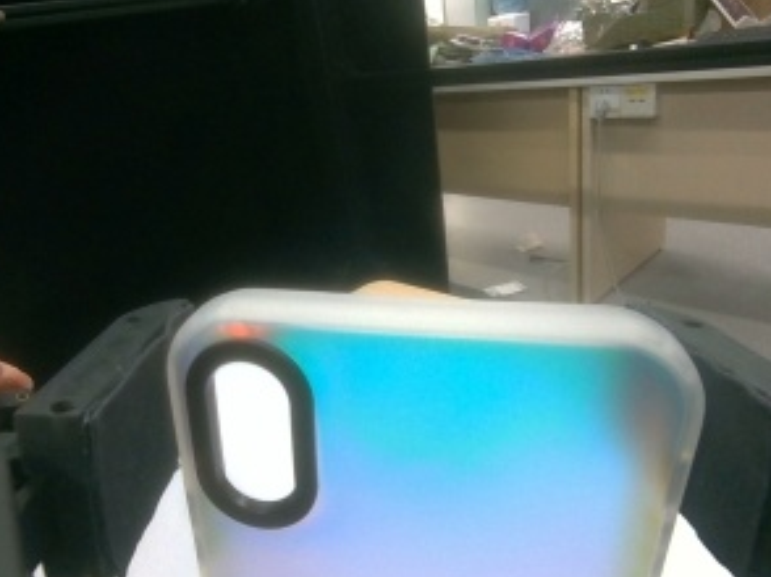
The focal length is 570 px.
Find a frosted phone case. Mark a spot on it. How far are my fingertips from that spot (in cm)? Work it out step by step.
Where the fingertips would meet: pixel (396, 328), depth ≈ 11.2 cm
Frosted phone case: pixel (496, 418), depth ≈ 7.6 cm
Ahead = object depth − fingertip depth = 7.6 − 11.2 = -3.6 cm
Right of the fingertips ≈ 1.1 cm
Down from the fingertips ≈ 1.0 cm
Distance = √(ahead² + right² + down²) = √((-3.6)² + 1.1² + 1.0²) = 3.9 cm
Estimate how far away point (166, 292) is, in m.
1.288
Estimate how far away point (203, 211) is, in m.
1.321
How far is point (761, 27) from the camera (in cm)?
134.8
